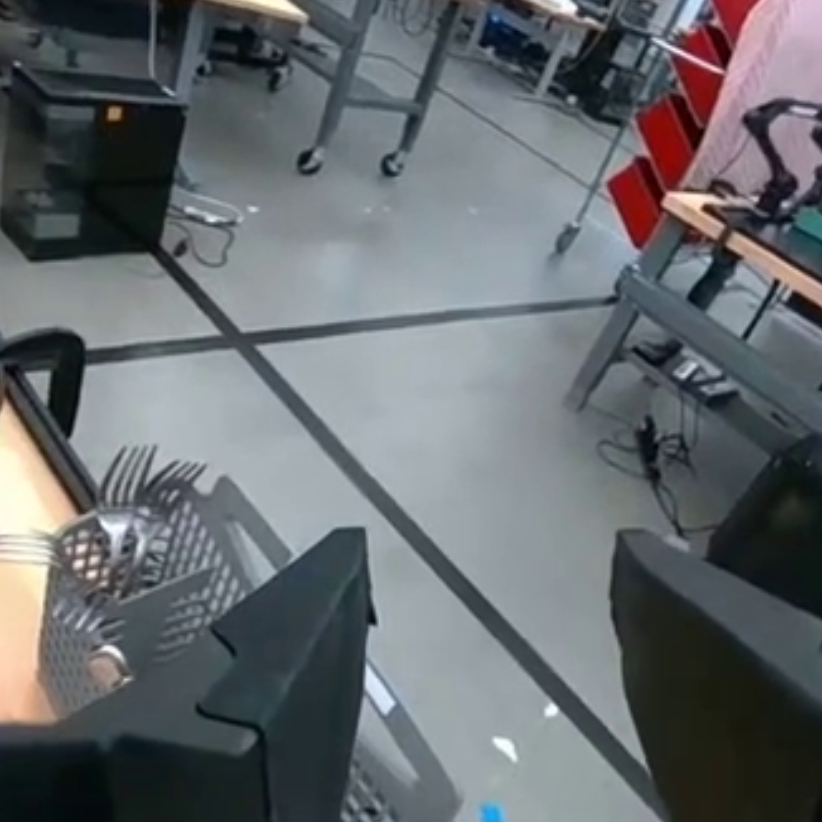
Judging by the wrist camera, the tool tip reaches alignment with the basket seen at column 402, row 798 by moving down.
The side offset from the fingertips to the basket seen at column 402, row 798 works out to 16 millimeters to the left.
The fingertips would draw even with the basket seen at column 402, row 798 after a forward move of 223 millimeters.
